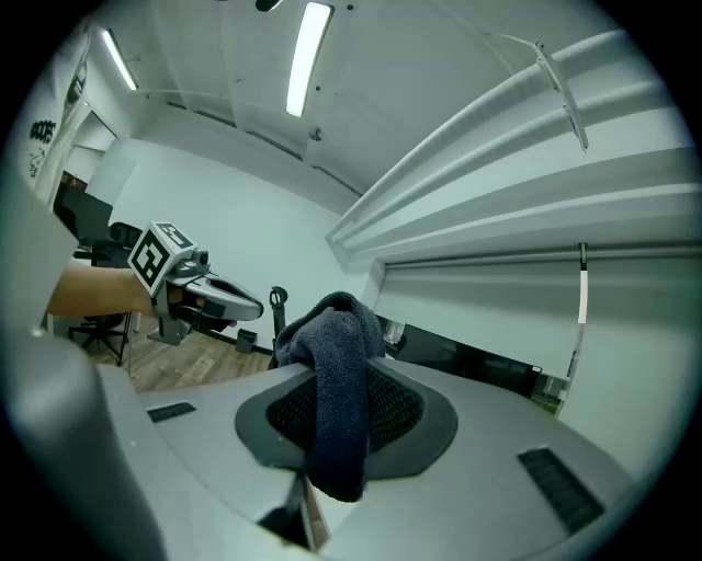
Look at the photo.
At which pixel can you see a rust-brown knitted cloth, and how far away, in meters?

rust-brown knitted cloth not visible

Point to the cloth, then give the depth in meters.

<335, 384>, 0.085 m

